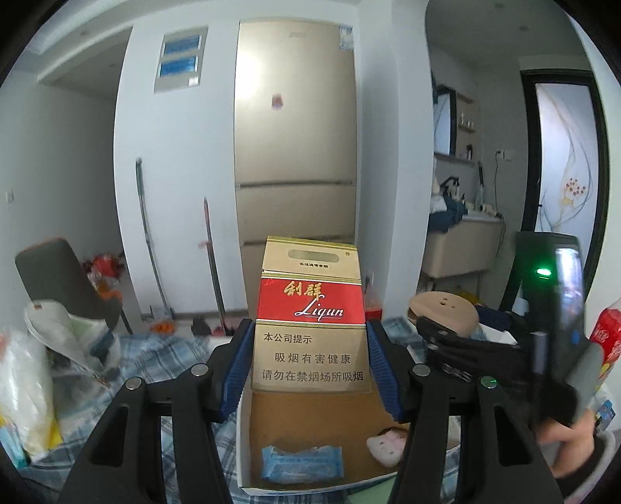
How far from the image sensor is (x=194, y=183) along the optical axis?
1296mm

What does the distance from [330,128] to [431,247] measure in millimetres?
935

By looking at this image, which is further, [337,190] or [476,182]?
[476,182]

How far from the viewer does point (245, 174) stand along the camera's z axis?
895mm

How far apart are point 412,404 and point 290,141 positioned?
982 mm

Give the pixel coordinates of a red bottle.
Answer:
(606, 337)

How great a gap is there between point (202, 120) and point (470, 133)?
2.088 meters

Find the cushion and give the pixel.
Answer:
(443, 312)

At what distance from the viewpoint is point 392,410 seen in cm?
6.7

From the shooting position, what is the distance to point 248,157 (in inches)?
34.28

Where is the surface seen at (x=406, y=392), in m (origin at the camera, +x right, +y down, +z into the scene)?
(0.032, 0.044, 0.067)

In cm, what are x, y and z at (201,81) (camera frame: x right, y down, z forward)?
(-67.9, -112.3, 105.0)

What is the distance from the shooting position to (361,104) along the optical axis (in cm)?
133.1

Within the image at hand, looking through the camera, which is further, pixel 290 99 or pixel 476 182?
pixel 476 182

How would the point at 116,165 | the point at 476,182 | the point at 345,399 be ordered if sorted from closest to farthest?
the point at 345,399 < the point at 116,165 < the point at 476,182

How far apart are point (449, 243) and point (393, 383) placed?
1468 millimetres

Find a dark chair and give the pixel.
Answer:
(58,271)

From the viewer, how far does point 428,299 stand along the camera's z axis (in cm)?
23.1

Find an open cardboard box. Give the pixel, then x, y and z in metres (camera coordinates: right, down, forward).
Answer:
(311, 419), at (0.001, 0.198, 0.252)

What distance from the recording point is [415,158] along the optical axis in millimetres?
1084

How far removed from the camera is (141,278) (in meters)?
1.423

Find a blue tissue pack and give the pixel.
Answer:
(303,463)

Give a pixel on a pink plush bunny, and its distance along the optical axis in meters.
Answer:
(384, 446), 0.191 meters
